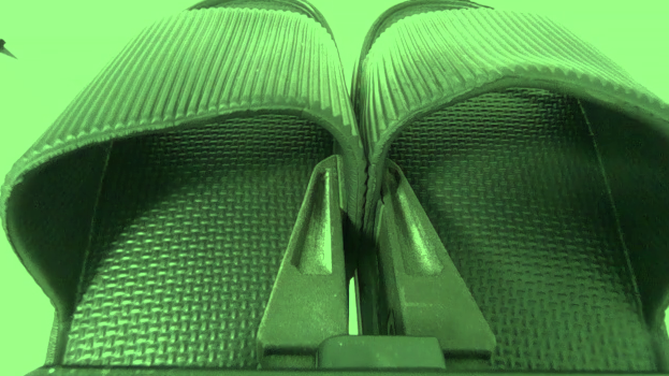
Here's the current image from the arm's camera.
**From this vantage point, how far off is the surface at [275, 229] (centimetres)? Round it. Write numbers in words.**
sixteen centimetres

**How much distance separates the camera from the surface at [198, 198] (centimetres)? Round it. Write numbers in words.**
seventeen centimetres

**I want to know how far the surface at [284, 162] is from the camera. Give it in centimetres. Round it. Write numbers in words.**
seventeen centimetres

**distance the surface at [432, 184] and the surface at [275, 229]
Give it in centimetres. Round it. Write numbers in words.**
eight centimetres

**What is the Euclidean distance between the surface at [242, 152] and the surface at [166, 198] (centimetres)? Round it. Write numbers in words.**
four centimetres

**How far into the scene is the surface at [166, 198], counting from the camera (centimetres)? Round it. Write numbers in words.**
sixteen centimetres

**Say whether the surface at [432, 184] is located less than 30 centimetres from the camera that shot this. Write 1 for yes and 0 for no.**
1

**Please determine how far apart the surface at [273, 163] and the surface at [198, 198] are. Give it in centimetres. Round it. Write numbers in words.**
four centimetres

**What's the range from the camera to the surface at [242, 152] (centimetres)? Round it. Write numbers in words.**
seventeen centimetres

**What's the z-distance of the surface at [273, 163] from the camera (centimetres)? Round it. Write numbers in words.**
seventeen centimetres

